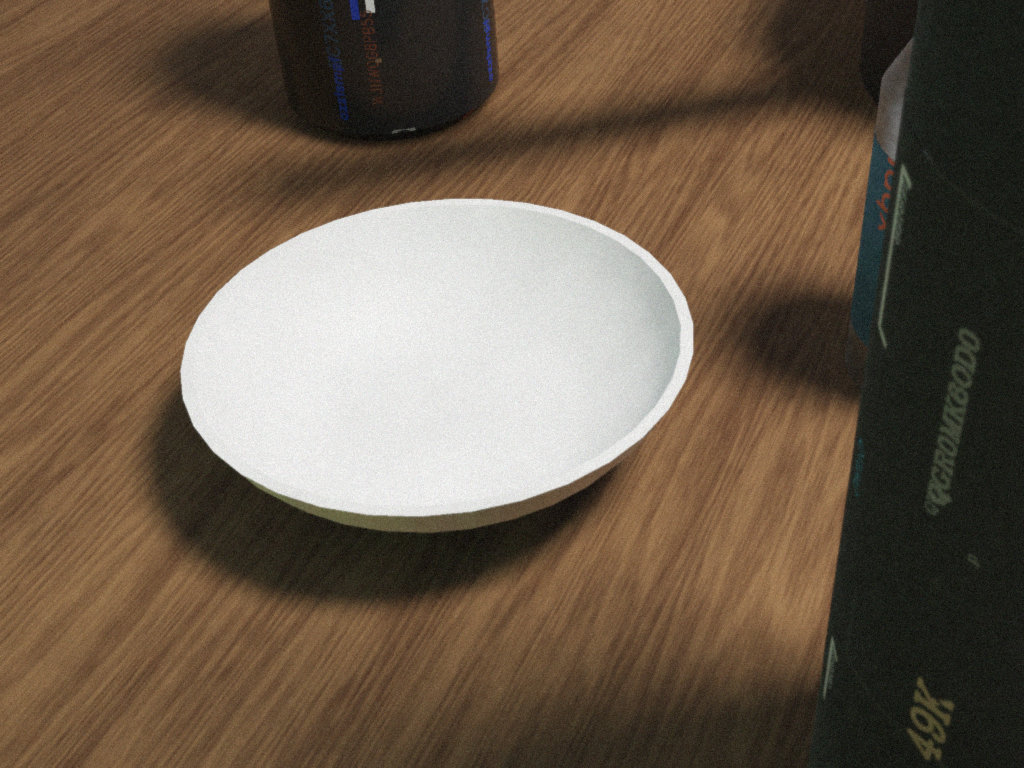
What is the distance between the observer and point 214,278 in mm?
406

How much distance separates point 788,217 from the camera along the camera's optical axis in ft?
1.357

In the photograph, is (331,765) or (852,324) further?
(852,324)

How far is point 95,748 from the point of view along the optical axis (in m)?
0.274

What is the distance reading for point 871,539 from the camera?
18.7cm

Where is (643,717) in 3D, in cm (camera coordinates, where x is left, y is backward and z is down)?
(-2.7, -27.2, 6.9)

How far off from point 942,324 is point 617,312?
0.653 ft

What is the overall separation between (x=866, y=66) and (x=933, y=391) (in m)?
0.341

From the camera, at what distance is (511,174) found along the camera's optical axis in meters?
0.444

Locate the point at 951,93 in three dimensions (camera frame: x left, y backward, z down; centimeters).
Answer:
(-4.7, -14.1, -3.1)

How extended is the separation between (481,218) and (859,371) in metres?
0.113

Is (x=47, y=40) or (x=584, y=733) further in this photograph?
(x=47, y=40)

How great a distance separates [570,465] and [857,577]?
13.1cm

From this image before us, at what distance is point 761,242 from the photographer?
1.325 feet

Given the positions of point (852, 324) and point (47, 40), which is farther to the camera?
point (47, 40)

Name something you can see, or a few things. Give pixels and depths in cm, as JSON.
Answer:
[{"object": "bowl", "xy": [438, 363], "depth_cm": 36.1}]

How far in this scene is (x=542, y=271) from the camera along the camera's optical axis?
14.50 inches

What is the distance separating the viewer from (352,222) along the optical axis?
0.369 m
